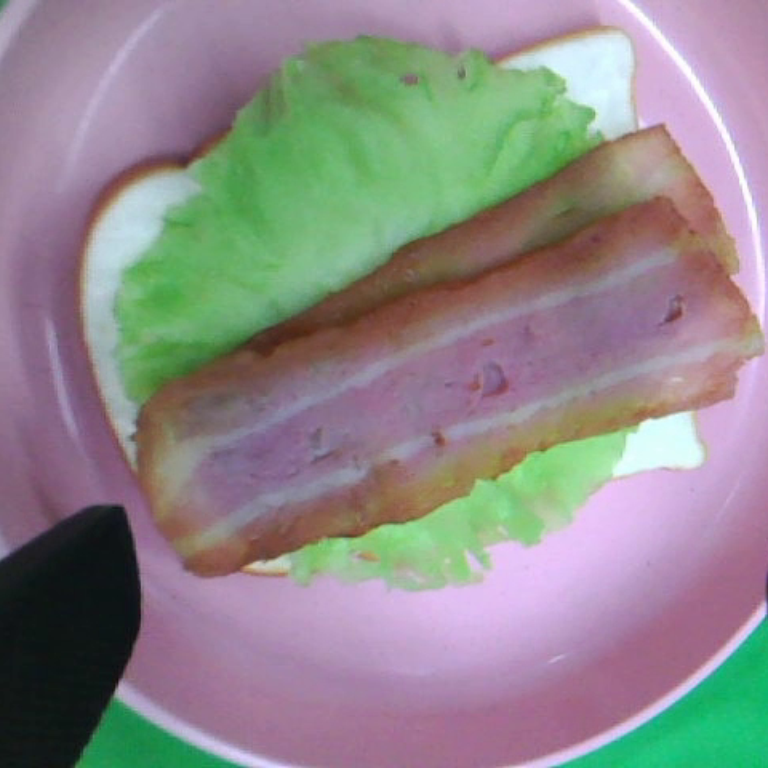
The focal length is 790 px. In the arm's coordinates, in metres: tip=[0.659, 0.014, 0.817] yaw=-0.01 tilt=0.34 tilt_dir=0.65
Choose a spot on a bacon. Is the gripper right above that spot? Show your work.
Bacon: pixel (341, 432)
Spot straight below the gripper: (387, 462)
Gap right in the picture ≈ -0.010 m
Gap up in the picture ≈ 0.007 m
Picture right, in the arm's axes = (cos(yaw), sin(yaw)) = (cos(-0.01), sin(-0.01)) = (1.000, -0.010)
Picture up, in the arm's axes = (-sin(yaw), cos(yaw)) = (0.010, 1.000)
Move = gap right × picture right + gap up × picture up = -0.010 × (1.000, -0.010) + 0.007 × (0.010, 1.000) = (-0.010, 0.007) m
Target = tip + move = (0.659, 0.014) + (-0.010, 0.007) = (0.649, 0.021) m
Distance to move = √((-0.010)² + 0.007²) = 0.012 m
Lined up (within 0.02 m)? 0.012 < 0.02, so yes
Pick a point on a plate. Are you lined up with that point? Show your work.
Plate: pixel (591, 628)
Spot straight below the gripper: (387, 462)
Gap right in the picture ≈ 0.060 m
Gap up in the picture ≈ -0.055 m
Picture right, in the arm's axes = (cos(yaw), sin(yaw)) = (cos(-0.01), sin(-0.01)) = (1.000, -0.010)
Picture up, in the arm's axes = (-sin(yaw), cos(yaw)) = (0.010, 1.000)
Move = gap right × picture right + gap up × picture up = 0.060 × (1.000, -0.010) + (-0.055) × (0.010, 1.000) = (0.059, -0.056) m
Target = tip + move = (0.659, 0.014) + (0.059, -0.056) = (0.718, -0.042) m
Distance to move = √(0.059² + (-0.056)²) = 0.081 m
Lined up (within 0.02 m)? 0.081 ≥ 0.02, so no
